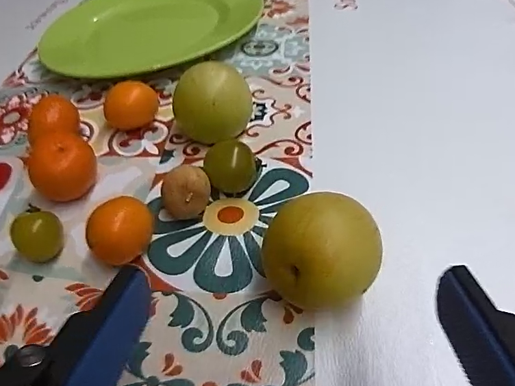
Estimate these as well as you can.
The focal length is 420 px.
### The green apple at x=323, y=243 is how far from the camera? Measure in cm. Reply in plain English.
From where the picture was taken, the green apple at x=323, y=243 is about 15.3 cm away.

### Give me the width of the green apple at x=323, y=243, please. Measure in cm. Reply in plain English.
Edge to edge, the green apple at x=323, y=243 spans 4.8 cm.

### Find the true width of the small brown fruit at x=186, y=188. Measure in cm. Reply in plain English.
The estimated width of the small brown fruit at x=186, y=188 is 2.4 cm.

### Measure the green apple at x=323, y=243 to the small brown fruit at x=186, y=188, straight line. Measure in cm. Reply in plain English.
The real-world distance between the green apple at x=323, y=243 and the small brown fruit at x=186, y=188 is approximately 8.1 cm.

